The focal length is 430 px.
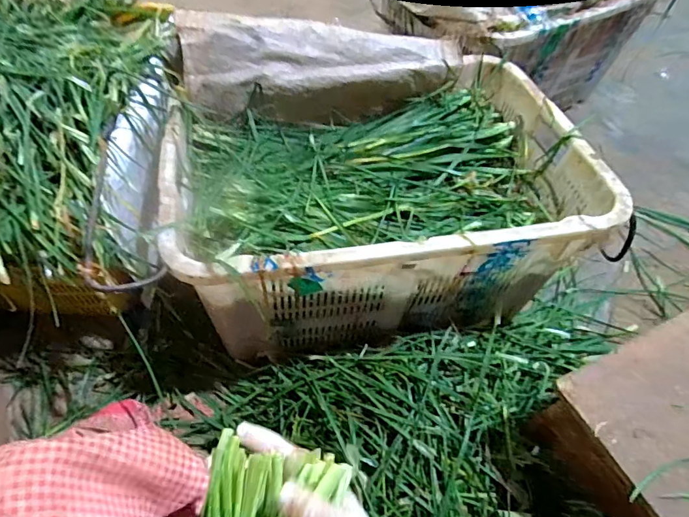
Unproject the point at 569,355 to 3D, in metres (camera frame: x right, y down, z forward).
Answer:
(0.436, 0.191, 0.883)

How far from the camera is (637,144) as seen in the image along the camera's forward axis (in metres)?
1.525

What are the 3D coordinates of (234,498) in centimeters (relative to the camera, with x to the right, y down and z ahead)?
(-6.8, 14.7, 25.9)

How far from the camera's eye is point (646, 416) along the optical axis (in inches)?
22.27

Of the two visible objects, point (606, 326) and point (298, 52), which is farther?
point (606, 326)

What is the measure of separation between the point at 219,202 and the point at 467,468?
1.857ft

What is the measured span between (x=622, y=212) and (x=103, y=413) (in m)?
0.792

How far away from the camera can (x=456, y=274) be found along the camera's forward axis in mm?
680

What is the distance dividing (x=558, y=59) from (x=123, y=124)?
103.6 centimetres

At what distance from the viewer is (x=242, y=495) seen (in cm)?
26.0

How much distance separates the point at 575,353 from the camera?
0.887 m

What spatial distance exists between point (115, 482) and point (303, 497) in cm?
25.9

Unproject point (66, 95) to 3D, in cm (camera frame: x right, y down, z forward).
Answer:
(-44.4, -25.9, 65.4)

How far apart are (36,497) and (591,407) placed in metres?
0.600

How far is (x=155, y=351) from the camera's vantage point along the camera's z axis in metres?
0.826

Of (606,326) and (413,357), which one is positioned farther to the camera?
(606,326)

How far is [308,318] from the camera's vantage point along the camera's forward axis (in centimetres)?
69.8

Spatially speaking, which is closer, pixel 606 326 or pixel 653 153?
pixel 606 326

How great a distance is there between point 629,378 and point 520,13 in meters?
0.771

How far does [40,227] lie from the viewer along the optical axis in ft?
1.824

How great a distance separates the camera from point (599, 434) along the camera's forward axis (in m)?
0.551

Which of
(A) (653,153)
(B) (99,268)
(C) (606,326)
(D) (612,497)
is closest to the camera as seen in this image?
(B) (99,268)

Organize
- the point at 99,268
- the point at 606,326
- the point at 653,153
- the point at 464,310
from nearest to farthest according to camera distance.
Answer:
1. the point at 99,268
2. the point at 464,310
3. the point at 606,326
4. the point at 653,153
